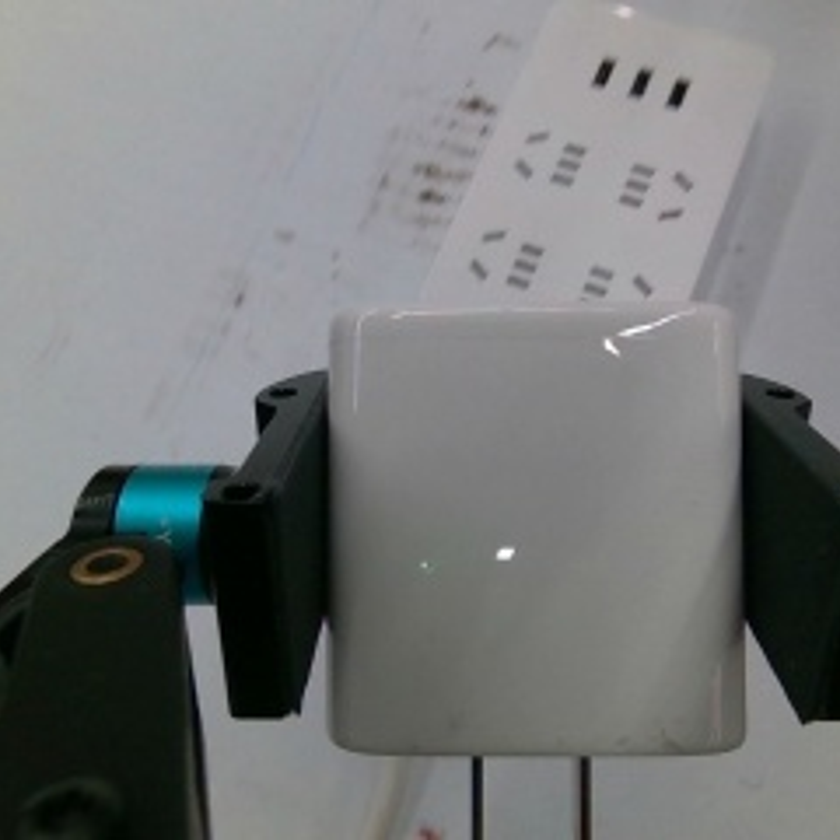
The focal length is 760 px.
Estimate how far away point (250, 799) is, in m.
0.248
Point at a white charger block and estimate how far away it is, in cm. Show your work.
Pixel: (540, 582)
Edge pixels: (334, 530), (740, 530)
Size in pixels = 740 - 334 = 406 px
Actual size ~ 4.7 cm
Depth = focal length * actual size / size in pixels = 760 * 4.7 / 406 = 8.8 cm
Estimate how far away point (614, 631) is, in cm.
8.8
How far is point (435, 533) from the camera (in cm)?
8.6
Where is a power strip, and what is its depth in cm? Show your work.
Pixel: (600, 183)
Edge pixels: (494, 139), (717, 220)
Size in pixels = sqrt((717 - 494)**2 + (220 - 139)**2) = 237 px
Actual size ~ 8.4 cm
Depth = focal length * actual size / size in pixels = 760 * 8.4 / 237 = 26.9 cm
